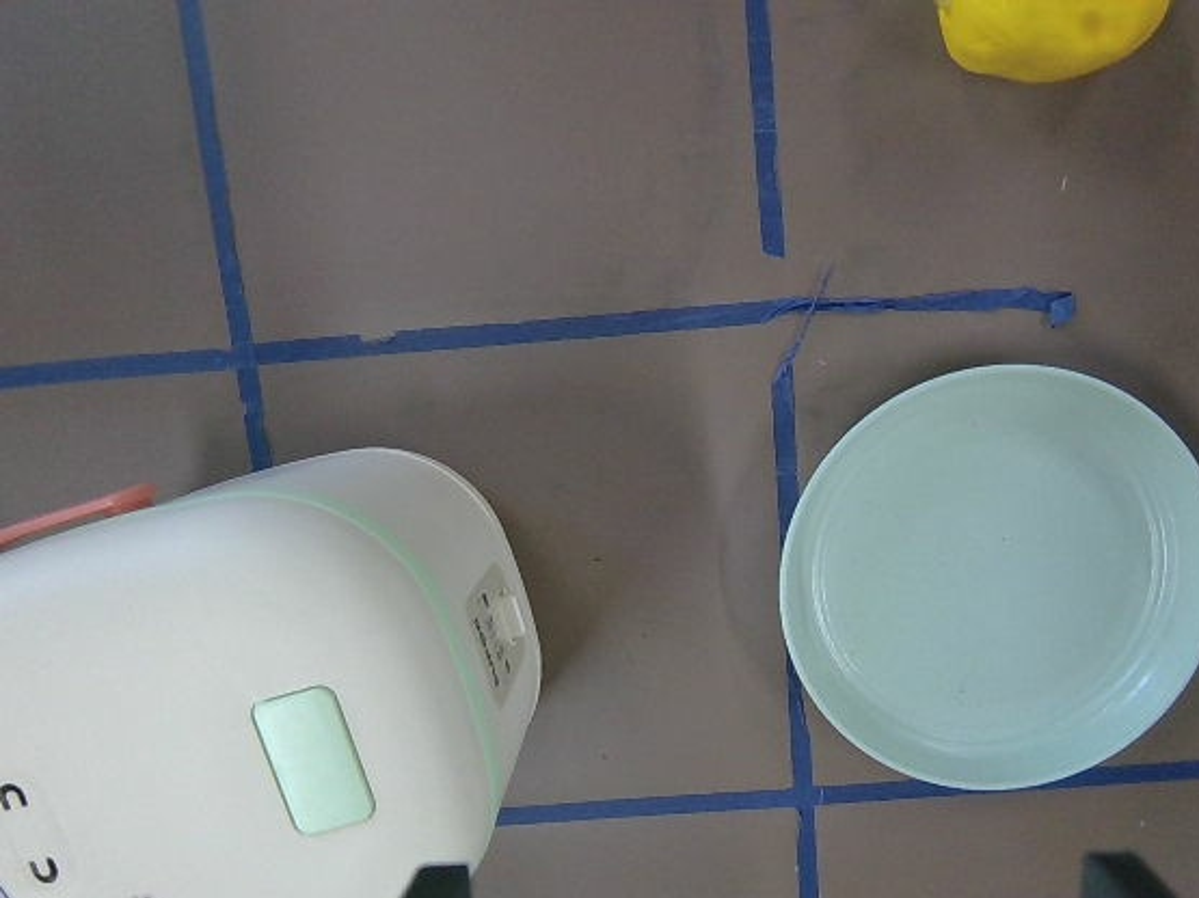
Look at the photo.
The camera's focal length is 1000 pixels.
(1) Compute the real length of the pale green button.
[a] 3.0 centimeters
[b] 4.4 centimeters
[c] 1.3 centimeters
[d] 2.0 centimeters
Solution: b
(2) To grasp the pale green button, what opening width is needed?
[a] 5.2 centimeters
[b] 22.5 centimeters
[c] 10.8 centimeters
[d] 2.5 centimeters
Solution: d
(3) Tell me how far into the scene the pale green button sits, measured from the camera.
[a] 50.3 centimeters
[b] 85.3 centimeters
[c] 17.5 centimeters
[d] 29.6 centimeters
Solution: d
